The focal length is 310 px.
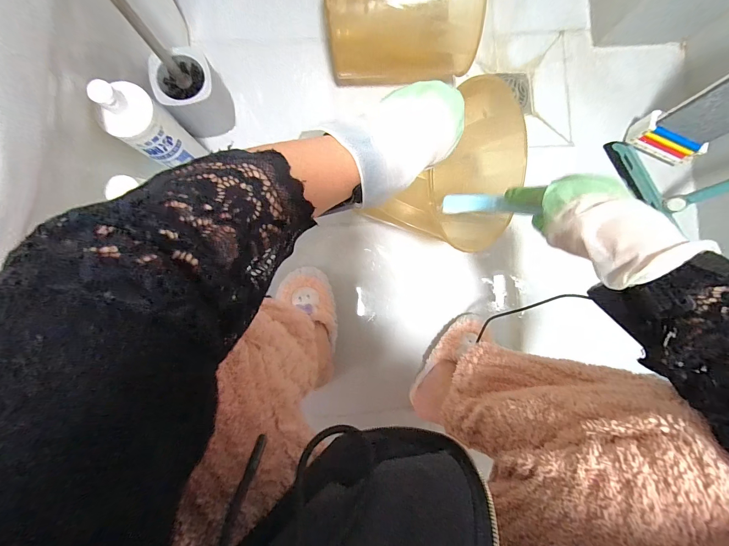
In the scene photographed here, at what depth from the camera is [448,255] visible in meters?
0.673

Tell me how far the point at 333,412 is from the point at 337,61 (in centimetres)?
65.0

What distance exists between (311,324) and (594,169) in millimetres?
707

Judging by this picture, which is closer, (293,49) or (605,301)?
(605,301)

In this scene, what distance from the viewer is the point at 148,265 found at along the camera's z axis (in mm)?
142

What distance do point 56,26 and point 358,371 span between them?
646mm

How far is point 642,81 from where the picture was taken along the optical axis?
2.304 feet

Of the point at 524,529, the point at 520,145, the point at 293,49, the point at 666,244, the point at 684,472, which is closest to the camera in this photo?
the point at 684,472

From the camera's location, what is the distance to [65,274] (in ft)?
0.406

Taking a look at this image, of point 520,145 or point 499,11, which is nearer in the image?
point 520,145

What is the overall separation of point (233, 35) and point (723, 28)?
984 millimetres

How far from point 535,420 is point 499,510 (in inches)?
3.99

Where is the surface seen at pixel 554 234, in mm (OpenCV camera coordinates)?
(206, -42, 339)

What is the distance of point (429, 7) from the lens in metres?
0.503

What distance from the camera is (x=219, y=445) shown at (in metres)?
0.200

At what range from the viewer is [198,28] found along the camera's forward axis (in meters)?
0.619

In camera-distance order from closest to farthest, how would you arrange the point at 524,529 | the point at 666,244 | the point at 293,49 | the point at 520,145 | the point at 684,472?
1. the point at 684,472
2. the point at 666,244
3. the point at 524,529
4. the point at 520,145
5. the point at 293,49

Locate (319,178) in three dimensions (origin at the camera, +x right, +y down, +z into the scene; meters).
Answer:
(-0.031, -0.066, 0.218)

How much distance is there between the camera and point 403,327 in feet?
2.240

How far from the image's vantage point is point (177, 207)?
0.157 metres

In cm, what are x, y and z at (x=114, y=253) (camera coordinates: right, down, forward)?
(-11.1, -0.9, 13.9)

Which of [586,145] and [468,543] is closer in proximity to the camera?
[468,543]

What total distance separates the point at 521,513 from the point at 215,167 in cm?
39.9
